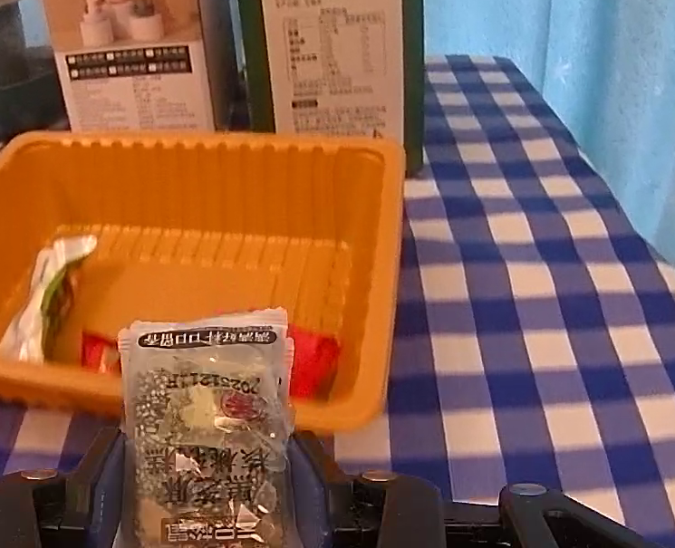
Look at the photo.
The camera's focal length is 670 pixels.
Q: Find the distance between the spot at (468, 399) and the camera. Use meters. Digits only.
A: 0.353
Q: the depth at the spot at (544, 290) (meters)? Digits only.
A: 0.415
Q: Please estimate how far the spot at (670, 430) lies from the spot at (544, 290). Use meters. Digits only.
A: 0.123
Q: How far away does the spot at (670, 430) sit from the point where this was shot (meters)? Digits only.
A: 0.332
Q: So which is further, the spot at (9, 184) or the spot at (546, 55)?
A: spot at (546, 55)
Q: Depth estimate for the spot at (527, 355), please. Use meters. Digits only.
A: 0.376
